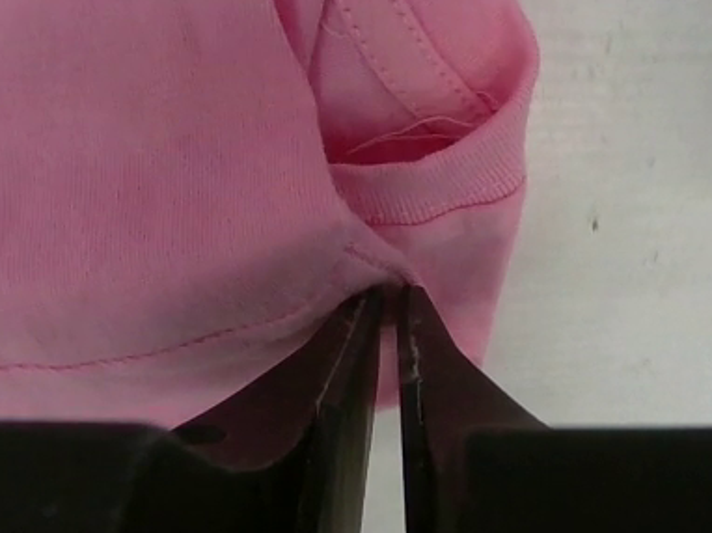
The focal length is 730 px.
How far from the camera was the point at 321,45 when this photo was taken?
4.90 inches

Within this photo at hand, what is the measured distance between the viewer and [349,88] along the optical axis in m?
0.128

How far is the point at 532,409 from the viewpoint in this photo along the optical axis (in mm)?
86

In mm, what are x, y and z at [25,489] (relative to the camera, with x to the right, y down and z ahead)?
(-15, 10, 35)

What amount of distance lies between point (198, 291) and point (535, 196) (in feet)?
0.224

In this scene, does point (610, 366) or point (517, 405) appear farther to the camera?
point (610, 366)

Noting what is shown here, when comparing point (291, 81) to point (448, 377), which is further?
point (291, 81)

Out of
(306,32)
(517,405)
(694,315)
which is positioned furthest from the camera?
(694,315)

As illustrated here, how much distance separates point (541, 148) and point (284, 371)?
0.068 m

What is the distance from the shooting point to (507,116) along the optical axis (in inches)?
4.99

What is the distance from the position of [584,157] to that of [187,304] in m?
0.082

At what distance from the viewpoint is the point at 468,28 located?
0.397 feet

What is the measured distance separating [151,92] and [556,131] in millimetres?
73

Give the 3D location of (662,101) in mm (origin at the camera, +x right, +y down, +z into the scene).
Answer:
(58, -31, 131)

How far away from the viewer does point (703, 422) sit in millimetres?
179

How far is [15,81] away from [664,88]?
0.115 metres

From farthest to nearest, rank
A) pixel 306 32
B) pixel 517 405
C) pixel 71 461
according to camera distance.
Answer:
pixel 306 32 → pixel 517 405 → pixel 71 461

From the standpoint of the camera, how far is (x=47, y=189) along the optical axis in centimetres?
13.6

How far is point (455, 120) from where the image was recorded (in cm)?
12.9

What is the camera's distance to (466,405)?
8.8cm

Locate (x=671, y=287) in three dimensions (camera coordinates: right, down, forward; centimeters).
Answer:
(6.9, 0.5, 15.5)

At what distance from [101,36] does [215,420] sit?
2.84 inches

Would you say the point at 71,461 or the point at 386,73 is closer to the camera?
the point at 71,461
